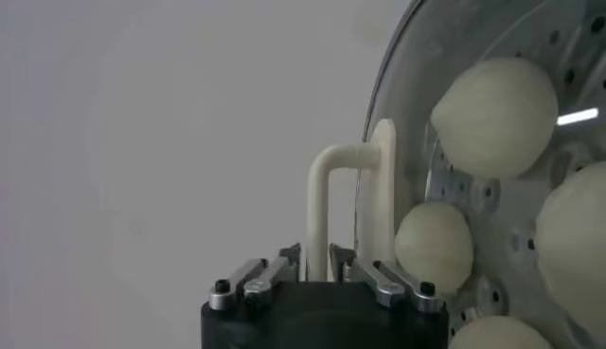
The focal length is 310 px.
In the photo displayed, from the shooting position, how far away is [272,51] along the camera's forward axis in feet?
1.821

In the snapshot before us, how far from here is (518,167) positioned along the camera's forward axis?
0.203 m

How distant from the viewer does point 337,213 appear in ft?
1.802

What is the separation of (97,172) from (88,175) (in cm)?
1.6

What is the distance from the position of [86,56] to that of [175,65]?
0.504 feet

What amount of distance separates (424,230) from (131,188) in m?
0.481

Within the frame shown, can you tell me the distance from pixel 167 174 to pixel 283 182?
0.658 ft

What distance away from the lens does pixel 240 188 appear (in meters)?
0.537

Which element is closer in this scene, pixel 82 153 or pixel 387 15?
pixel 82 153

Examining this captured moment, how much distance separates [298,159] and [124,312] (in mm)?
385

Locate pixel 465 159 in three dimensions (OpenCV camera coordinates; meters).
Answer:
(0.115, -0.012, 0.223)

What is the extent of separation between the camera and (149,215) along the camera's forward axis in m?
0.527

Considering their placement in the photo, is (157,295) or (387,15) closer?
(157,295)

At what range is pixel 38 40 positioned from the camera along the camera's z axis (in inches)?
20.97

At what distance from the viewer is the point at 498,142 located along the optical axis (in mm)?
197

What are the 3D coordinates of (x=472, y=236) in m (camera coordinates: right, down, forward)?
(0.146, 0.052, 0.268)

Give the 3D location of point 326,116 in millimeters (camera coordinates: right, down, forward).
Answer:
(38, -106, 553)

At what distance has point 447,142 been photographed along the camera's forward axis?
23.2cm

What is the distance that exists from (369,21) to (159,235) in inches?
20.95

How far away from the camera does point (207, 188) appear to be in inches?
21.06
